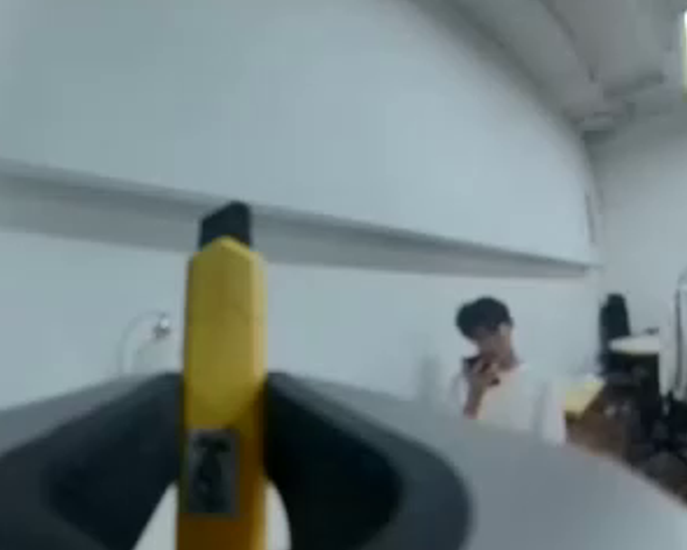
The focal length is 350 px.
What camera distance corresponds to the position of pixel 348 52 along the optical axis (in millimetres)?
1262

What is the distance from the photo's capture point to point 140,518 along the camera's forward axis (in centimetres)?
8.5

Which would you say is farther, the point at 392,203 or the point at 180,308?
the point at 392,203

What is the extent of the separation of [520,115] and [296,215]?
2.304m

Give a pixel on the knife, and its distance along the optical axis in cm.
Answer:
(222,320), 11.4 cm

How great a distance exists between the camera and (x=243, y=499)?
0.106 m

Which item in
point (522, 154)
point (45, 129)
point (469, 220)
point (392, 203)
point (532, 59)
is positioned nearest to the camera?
point (45, 129)

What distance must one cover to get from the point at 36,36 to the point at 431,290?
73.83 inches

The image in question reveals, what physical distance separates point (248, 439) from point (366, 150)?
50.71 inches

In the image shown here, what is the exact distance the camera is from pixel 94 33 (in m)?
0.600

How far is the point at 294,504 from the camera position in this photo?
104 millimetres

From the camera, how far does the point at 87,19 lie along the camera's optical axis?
22.90 inches

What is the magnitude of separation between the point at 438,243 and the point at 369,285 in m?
0.492

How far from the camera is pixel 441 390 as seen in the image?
189.4 cm

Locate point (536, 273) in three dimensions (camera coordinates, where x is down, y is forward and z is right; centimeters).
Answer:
(2.9, 286.9, 154.3)

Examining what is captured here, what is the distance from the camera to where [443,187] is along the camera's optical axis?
1635mm

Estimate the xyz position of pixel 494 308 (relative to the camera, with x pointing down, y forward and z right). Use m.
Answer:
(0.148, 1.530, 0.630)

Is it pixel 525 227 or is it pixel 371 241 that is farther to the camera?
pixel 525 227
